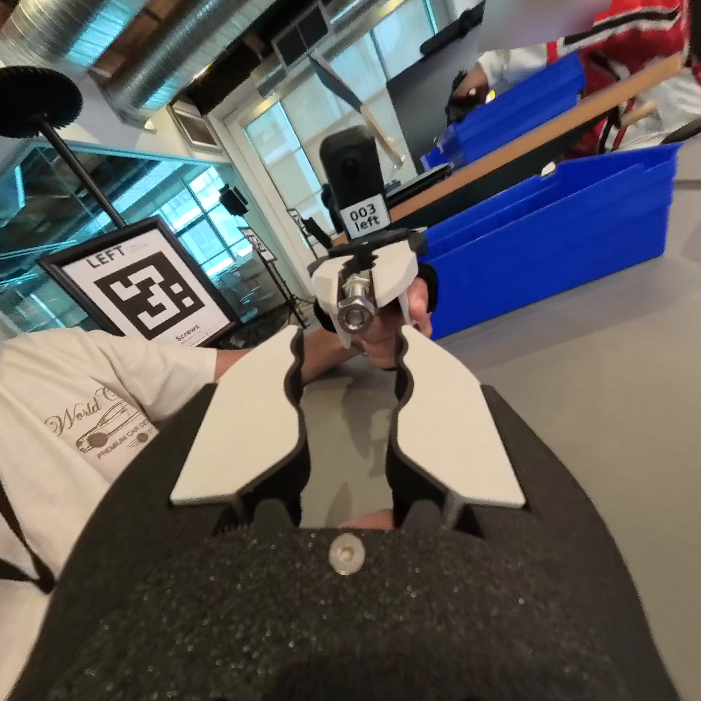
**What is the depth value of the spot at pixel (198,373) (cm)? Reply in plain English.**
The spot at pixel (198,373) sits 46.5 cm from the camera.

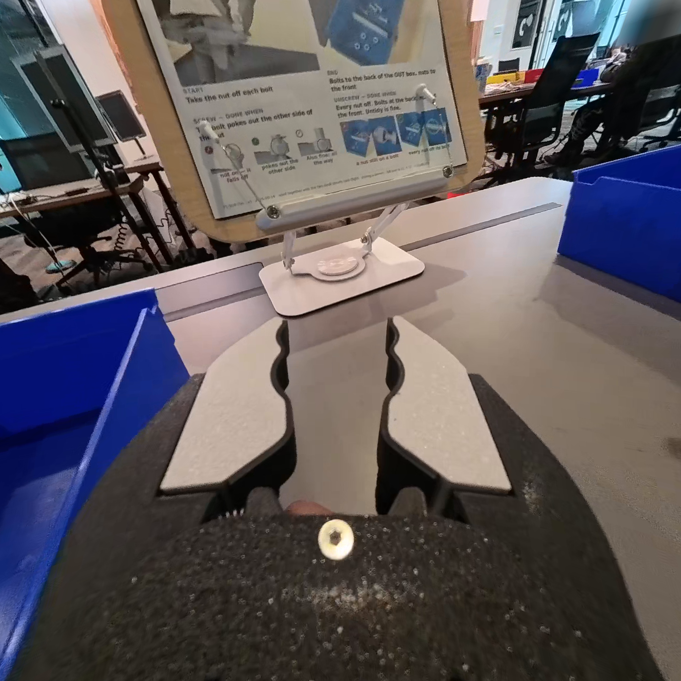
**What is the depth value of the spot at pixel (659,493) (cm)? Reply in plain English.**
The spot at pixel (659,493) sits 17.5 cm from the camera.

